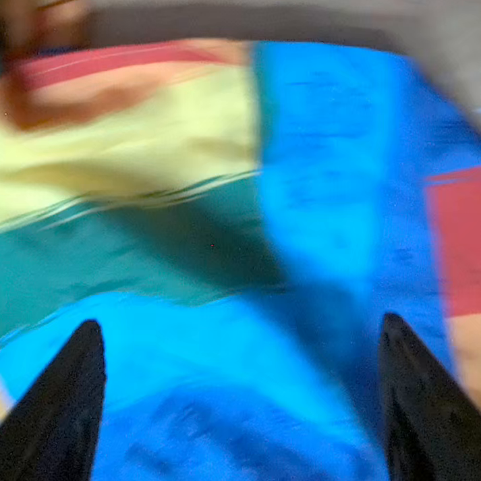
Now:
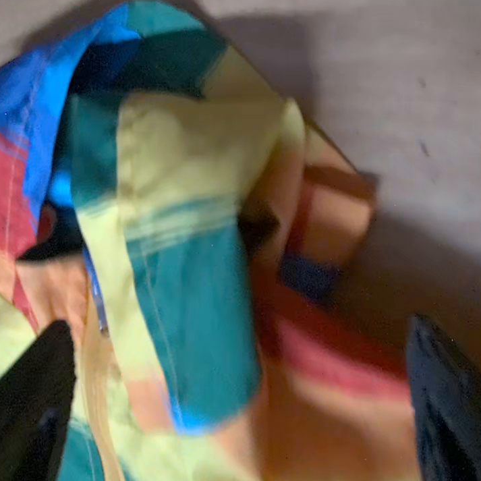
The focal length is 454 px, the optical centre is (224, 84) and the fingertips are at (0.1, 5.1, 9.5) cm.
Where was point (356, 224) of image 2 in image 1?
[72, 16]
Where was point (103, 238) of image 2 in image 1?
out of view
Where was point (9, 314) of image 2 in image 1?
out of view
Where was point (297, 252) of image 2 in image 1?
[44, 47]
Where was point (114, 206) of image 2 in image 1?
out of view
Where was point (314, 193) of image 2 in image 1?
[45, 13]
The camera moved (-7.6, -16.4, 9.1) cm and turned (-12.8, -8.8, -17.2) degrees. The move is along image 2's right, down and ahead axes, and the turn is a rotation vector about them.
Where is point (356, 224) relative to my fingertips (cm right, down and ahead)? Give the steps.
Same point in image 1: (72, 16)
Lens distortion: small
Without the rotation = (72, 16) rotated by (12.8, 8.8, 17.2) degrees = (181, -121)
Parallax in y = -121 - 224 = -345 px
Pixels from centre = -121 - 84 = -205 px
Depth = (focal length * move down - pixels from centre * move ahead) / parallax = (454 * (-16.4) - (-205) * 9.1) / (-345) = (-7445.6 - (-1865.5)) / (-345) = -5580.1 / (-345) = 16.2 cm
Right of the camera: about 4.7 cm
Down from the camera: about 4.7 cm
Offset = (right, down, depth) - fingertips = (4.7, 4.7, 16.2) - (0.1, 5.1, 9.5) = (4.6, -0.4, 6.7) cm
Would the fingertips close on that exact spot? no
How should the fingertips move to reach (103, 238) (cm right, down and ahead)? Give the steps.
Same point in image 1: out of view, so can't triangulate
Depth by eye: about 16.4 cm
Right of the camera: about -4.4 cm
Down from the camera: about 5.2 cm
Offset = (right, down, depth) - fingertips = (-4.4, 5.2, 16.4) - (0.1, 5.1, 9.5) = (-4.5, 0.1, 6.9) cm
Would the fingertips close on that exact spot? no
